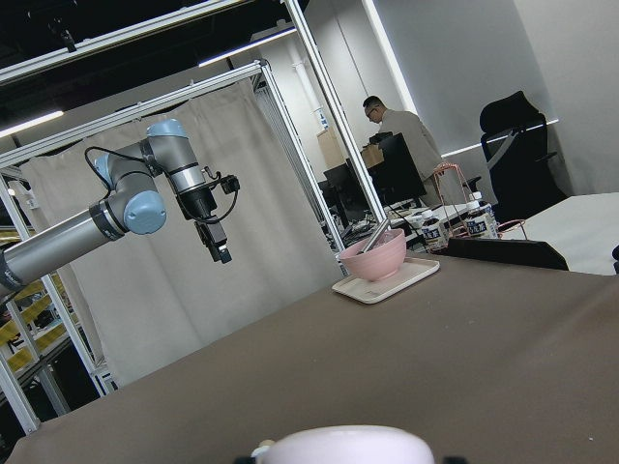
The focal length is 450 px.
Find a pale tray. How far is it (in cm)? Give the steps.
Pixel: (368, 292)
Endpoints: (346, 294), (439, 264)
Size in the image = √((439 - 346)² + (294 - 264)²) = 98 px
Physical size ≈ 26.2 cm
Distance from the camera = focal length · physical size / size in the image = 450 · 26.2 / 98 = 120.3 cm
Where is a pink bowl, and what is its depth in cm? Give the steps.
Pixel: (383, 260)
Endpoints: (348, 269), (405, 246)
Size in the image = √((405 - 348)² + (269 - 246)²) = 61 px
Physical size ≈ 16.7 cm
Distance from the camera = focal length · physical size / size in the image = 450 · 16.7 / 61 = 123.2 cm
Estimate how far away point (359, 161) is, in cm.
143.1
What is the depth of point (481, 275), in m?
0.942
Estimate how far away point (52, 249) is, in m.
0.827
